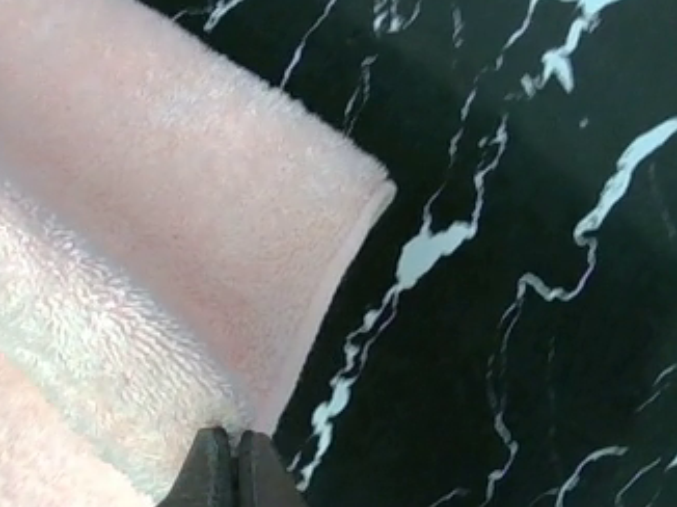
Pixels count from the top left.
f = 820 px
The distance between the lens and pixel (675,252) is twenty-seven centimetres.
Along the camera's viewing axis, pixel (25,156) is twenty-five centimetres out.
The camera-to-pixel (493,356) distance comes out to twenty-six centimetres.
